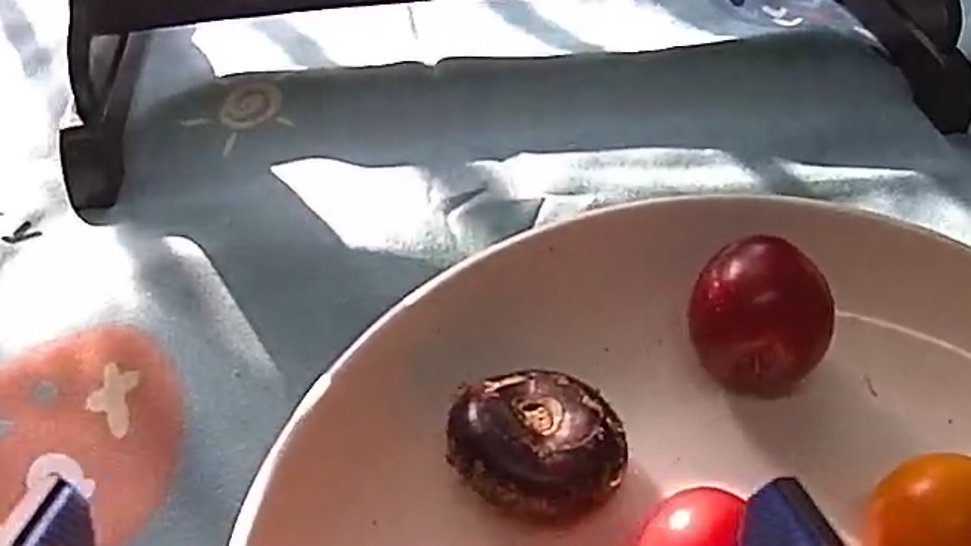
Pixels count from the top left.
What's the z-distance of the red round fruit at column 756, row 308 from the camera? Give it in cm.

~22.0 cm

What's the red round fruit at column 756, row 308's width? Give it in cm.

~3.9 cm

